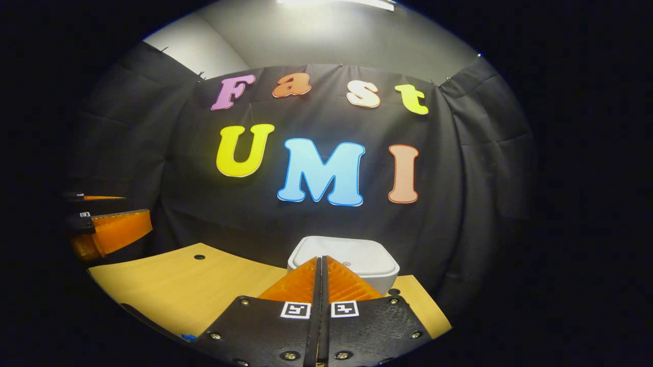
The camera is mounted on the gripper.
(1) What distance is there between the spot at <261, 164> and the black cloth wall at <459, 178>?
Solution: 98.3 centimeters
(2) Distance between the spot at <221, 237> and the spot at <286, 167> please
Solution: 50.3 centimeters
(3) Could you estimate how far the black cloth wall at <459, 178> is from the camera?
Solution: 62.8 centimeters
